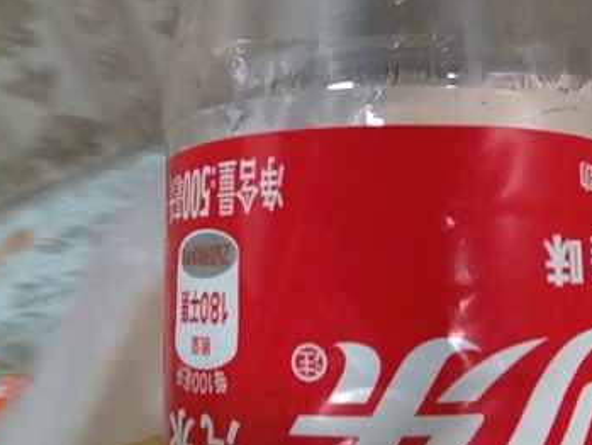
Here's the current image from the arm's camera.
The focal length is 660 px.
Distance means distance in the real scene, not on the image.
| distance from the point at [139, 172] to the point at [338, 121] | 62.1 cm |
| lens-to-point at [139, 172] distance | 66.7 cm |
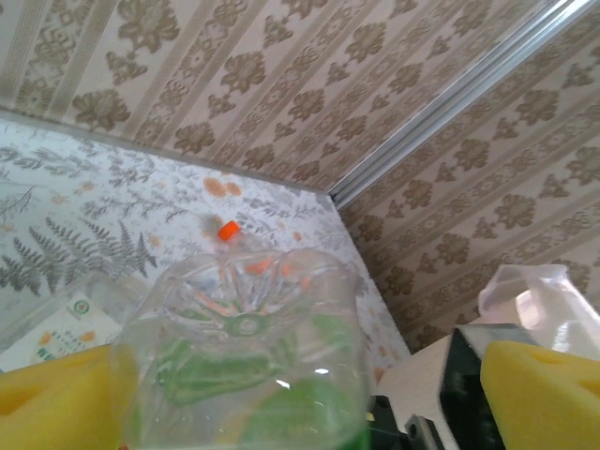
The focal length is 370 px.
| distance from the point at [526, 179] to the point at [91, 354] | 75.1 cm |
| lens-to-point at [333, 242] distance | 74.4 cm |
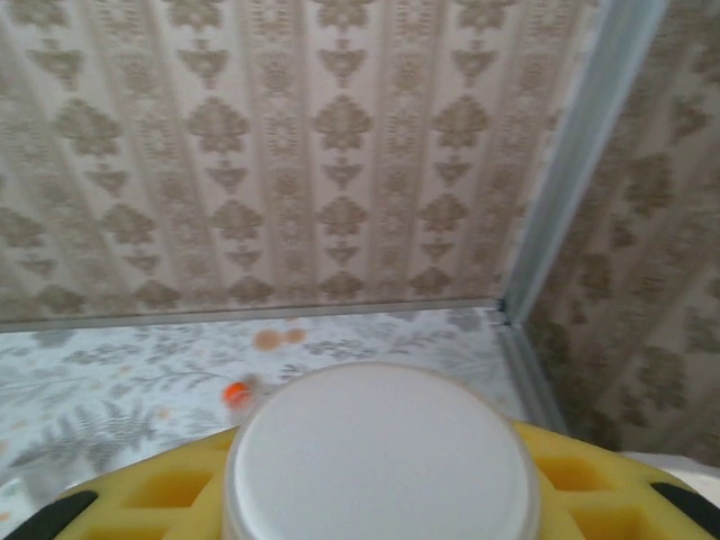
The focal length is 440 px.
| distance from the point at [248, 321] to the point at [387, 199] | 28.1 cm |
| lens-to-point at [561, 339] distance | 62.0 cm |
